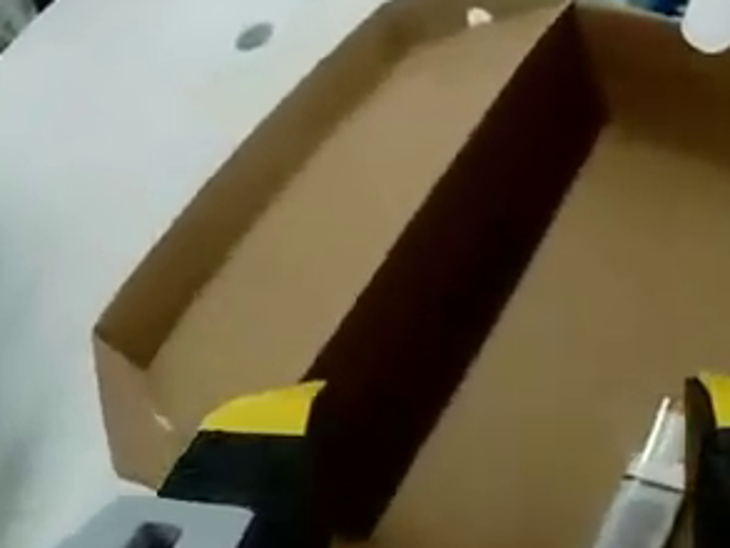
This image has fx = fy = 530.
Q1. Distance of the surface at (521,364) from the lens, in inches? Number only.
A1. 9.9

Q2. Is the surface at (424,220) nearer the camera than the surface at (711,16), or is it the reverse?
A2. surface at (424,220)

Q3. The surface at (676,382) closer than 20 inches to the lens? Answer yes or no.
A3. yes

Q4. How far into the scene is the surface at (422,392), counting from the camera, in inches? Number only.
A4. 9.9

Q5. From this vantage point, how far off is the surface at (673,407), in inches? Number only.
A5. 8.3

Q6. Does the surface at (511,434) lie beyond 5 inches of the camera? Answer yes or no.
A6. yes

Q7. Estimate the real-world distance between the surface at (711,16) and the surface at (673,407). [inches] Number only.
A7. 12.0

